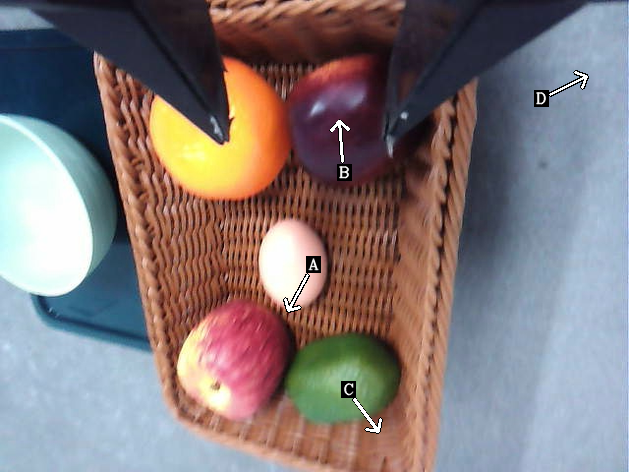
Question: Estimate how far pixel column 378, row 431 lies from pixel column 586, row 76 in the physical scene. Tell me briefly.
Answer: My estimate is 24.6cm.

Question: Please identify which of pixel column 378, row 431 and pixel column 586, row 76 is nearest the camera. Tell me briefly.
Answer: Looks like pixel column 586, row 76.

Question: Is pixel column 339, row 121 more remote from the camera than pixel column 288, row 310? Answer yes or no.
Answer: no

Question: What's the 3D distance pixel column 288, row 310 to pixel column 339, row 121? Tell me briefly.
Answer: The distance is about 17.0cm.

